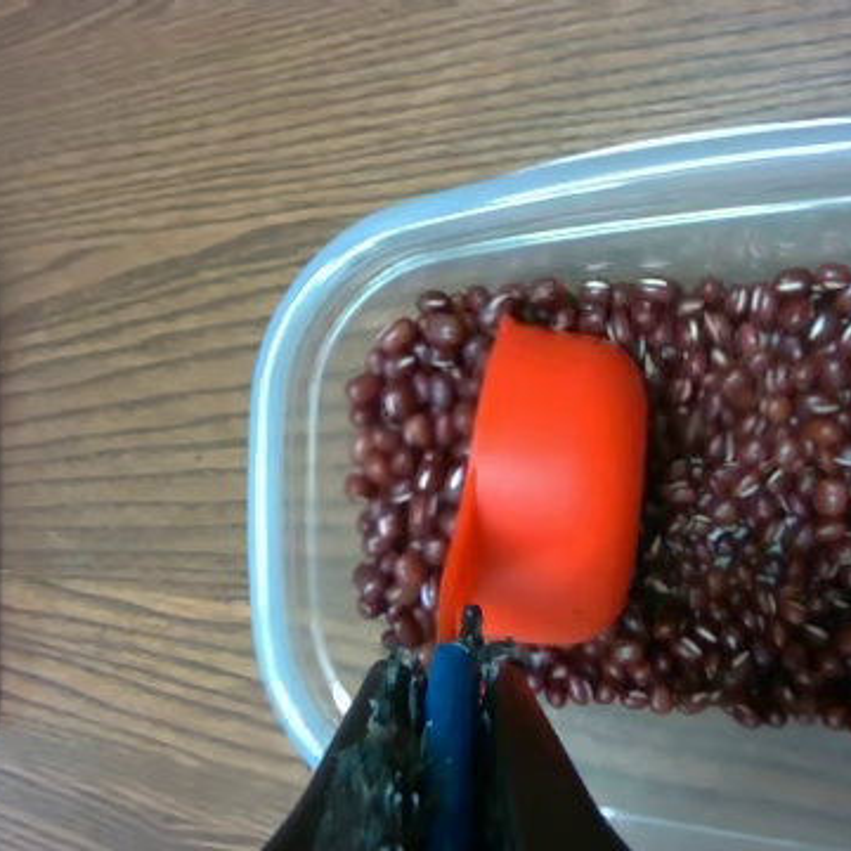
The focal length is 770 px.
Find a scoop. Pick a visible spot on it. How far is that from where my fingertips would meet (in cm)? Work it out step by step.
Where the fingertips would meet: at (469, 704), depth ~ 9.5 cm
Scoop: at (549, 516), depth ~ 13.2 cm
Ahead = object depth - fingertip depth = 13.2 - 9.5 = 3.7 cm
Right of the fingertips ~ 1.4 cm
Down from the fingertips ~ -1.9 cm
Distance = sqrt(ahead**2 + right**2 + down**2) = sqrt(3.7**2 + 1.4**2 + (-1.9)**2) = 4.4 cm
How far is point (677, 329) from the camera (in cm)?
15.5
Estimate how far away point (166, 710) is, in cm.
25.2
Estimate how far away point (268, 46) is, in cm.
24.1
